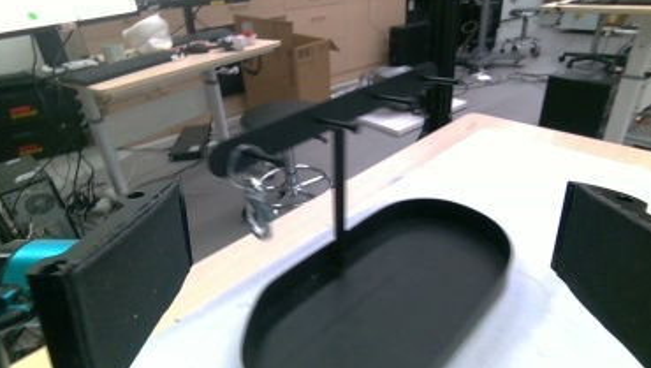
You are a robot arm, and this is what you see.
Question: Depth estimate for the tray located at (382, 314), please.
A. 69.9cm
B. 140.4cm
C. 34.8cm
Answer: C

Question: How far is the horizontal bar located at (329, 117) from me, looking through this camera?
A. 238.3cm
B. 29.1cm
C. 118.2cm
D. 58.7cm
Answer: B

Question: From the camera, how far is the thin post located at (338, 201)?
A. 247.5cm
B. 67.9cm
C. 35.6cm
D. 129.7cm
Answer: C

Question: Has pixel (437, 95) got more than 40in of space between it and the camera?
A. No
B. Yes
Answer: B

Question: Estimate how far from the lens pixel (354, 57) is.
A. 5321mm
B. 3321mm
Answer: B

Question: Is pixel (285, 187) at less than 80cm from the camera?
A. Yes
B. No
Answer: B

